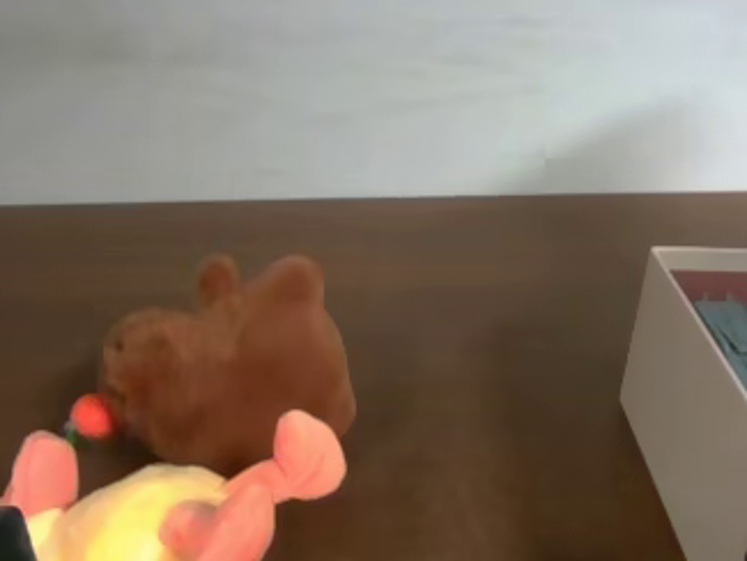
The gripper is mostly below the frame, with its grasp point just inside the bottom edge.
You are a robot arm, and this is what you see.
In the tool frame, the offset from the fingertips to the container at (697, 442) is 119 mm right, 118 mm down and 169 mm forward.
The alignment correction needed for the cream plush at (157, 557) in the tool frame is 76 mm left and 108 mm down.
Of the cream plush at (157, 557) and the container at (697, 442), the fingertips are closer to the cream plush.
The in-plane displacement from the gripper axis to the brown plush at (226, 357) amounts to 75 mm left and 101 mm down.
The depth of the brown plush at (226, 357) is 324 mm.
